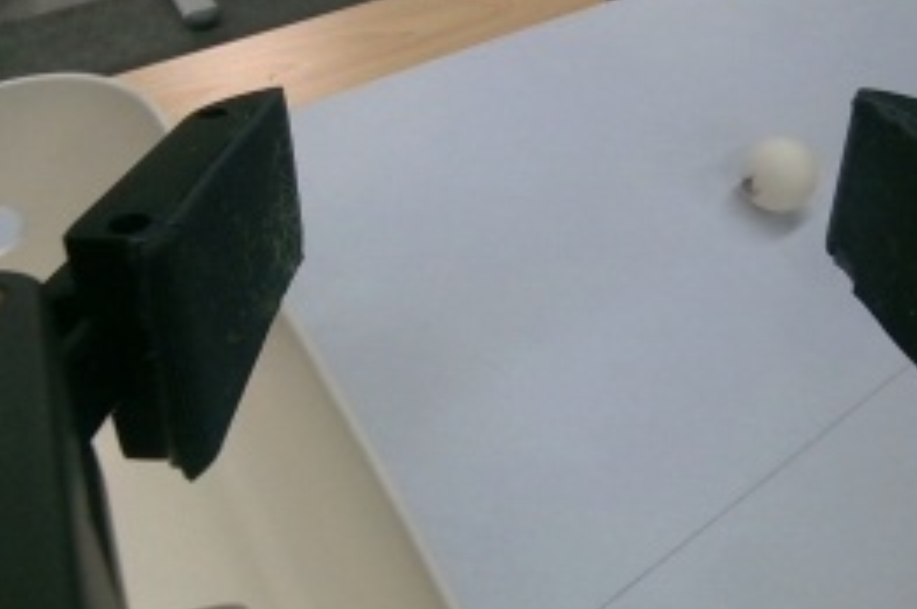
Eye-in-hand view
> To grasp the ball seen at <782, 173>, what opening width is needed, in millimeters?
39 millimeters wide.
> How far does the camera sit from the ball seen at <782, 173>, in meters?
Roughly 0.390 meters from the viewpoint.
